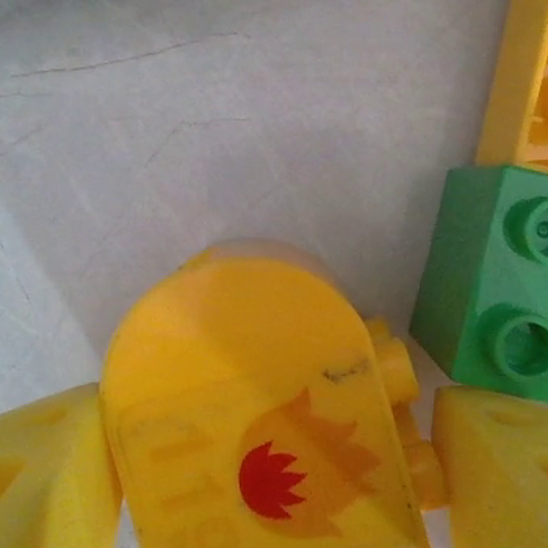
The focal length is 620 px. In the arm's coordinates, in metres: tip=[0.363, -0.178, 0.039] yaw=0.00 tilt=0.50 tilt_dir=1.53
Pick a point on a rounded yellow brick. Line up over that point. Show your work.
Rounded yellow brick: pixel (237, 357)
Where the gripper would land: (279, 419)
Gap right in the image ≈ -0.006 m
Gap up in the image ≈ 0.012 m
Image right, in the arm's axes = (cos(yaw), sin(yaw)) = (cos(0.00), sin(0.00)) = (1.000, 0.000)
Image up, in the arm's axes = (-sin(yaw), cos(yaw)) = (0.000, 1.000)
Move = gap right · image right + gap up · image up = -0.006 · (1.000, 0.000) + 0.012 · (0.000, 1.000) = (-0.006, 0.012) m
Goal = tip + move = (0.363, -0.178) + (-0.006, 0.012) = (0.357, -0.166) m
Length of the move = √((-0.006)² + 0.012²) = 0.013 m
Lined up before moving (within 0.02 m)? 0.013 < 0.02, so yes
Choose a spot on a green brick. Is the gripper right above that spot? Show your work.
Green brick: pixel (526, 302)
Where the gripper would land: (279, 419)
Gap right in the image ≈ 0.034 m
Gap up in the image ≈ 0.018 m
Image right, in the arm's axes = (cos(yaw), sin(yaw)) = (cos(0.00), sin(0.00)) = (1.000, 0.000)
Image up, in the arm's axes = (-sin(yaw), cos(yaw)) = (0.000, 1.000)
Move = gap right · image right + gap up · image up = 0.034 · (1.000, 0.000) + 0.018 · (0.000, 1.000) = (0.034, 0.018) m
Goal = tip + move = (0.363, -0.178) + (0.034, 0.018) = (0.397, -0.160) m
Length of the move = √(0.034² + 0.018²) = 0.038 m
Lined up (within 0.02 m)? 0.038 ≥ 0.02, so no
